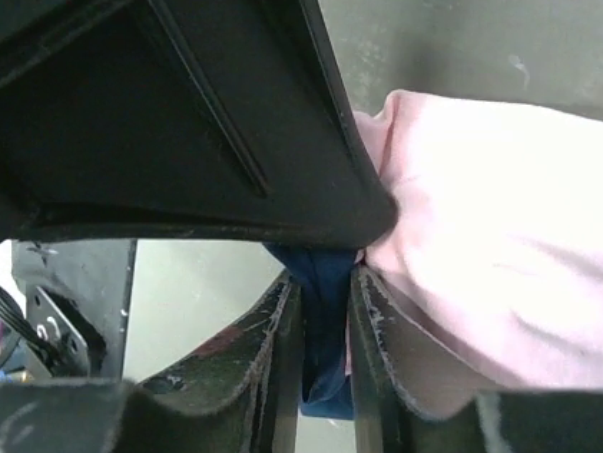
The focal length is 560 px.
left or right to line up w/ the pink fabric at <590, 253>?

right

